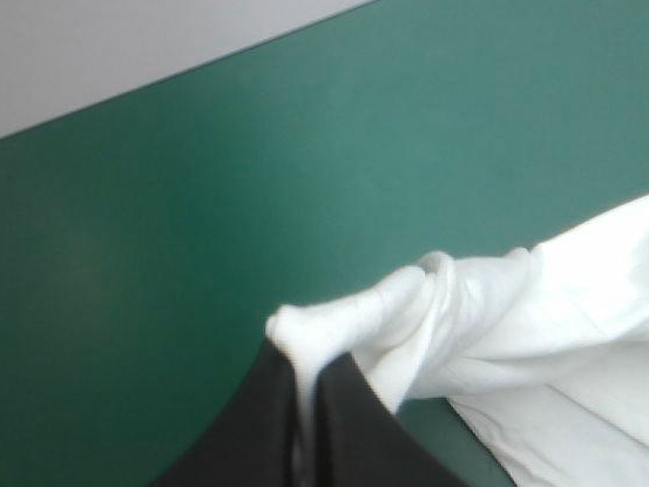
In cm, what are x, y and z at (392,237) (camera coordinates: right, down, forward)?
(4.9, -0.4, 41.7)

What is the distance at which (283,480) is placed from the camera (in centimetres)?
7.7

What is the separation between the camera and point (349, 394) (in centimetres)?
9.2

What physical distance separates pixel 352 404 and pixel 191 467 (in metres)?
0.027

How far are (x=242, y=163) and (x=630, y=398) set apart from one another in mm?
307

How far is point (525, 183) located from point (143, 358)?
296 mm

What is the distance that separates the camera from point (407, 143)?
1.445ft

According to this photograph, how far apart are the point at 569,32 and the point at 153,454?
433 mm

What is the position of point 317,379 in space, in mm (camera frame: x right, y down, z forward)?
(-1, 23, 100)

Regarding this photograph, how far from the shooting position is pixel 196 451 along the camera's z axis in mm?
76

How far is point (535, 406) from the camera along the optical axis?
366 millimetres

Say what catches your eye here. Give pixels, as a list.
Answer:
- T-shirt (401, 312)

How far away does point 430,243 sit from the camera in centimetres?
41.2

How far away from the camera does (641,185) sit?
0.405 m

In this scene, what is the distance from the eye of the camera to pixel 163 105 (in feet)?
1.588
